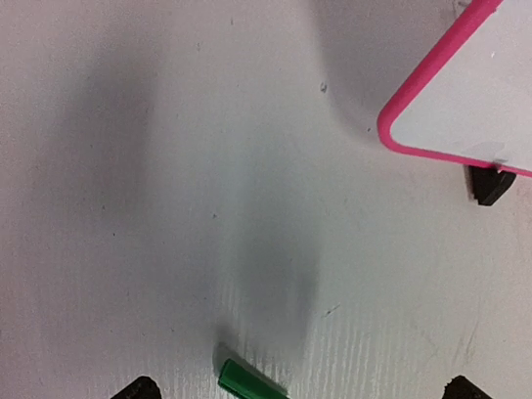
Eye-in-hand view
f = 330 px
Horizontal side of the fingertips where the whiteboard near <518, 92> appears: right
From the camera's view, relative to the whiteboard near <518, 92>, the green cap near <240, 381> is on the left.
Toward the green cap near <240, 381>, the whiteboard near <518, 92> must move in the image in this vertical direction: down.
